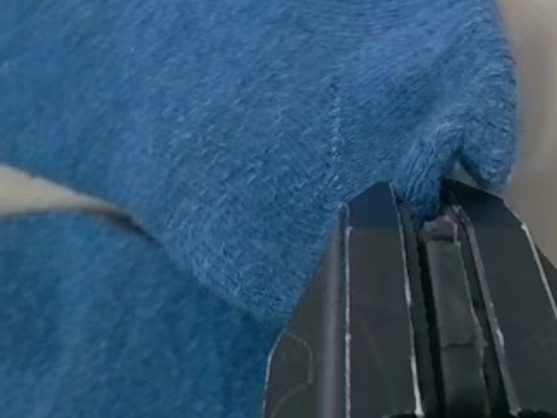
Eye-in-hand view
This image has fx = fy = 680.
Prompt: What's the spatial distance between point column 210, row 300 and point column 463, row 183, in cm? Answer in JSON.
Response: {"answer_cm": 5.5}

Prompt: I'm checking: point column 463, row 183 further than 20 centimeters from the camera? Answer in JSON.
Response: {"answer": false}

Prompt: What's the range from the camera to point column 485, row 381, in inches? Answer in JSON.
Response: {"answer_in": 2.4}

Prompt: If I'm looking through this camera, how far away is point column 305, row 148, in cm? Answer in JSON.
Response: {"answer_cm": 11.8}

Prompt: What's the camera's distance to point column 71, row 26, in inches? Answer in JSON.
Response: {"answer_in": 6.4}

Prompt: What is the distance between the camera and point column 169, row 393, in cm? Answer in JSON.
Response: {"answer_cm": 12.8}

